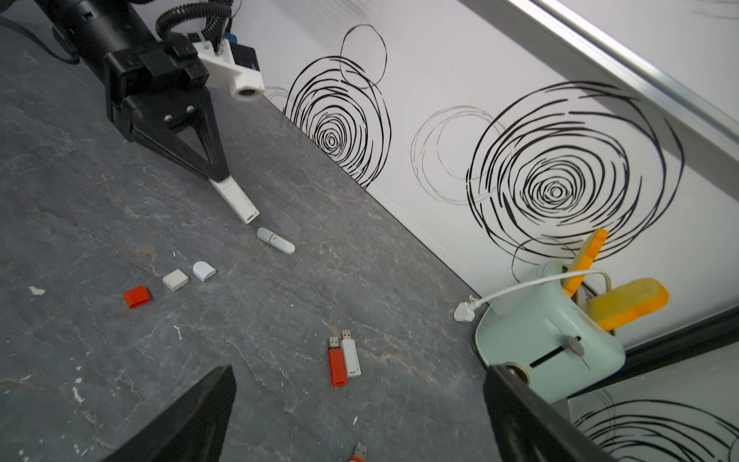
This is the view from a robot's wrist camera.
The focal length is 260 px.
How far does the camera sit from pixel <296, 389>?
0.280 metres

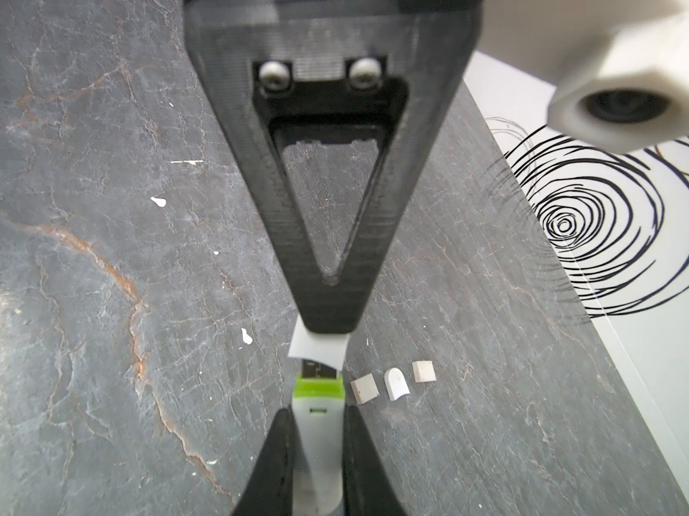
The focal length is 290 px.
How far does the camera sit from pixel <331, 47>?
0.063 metres

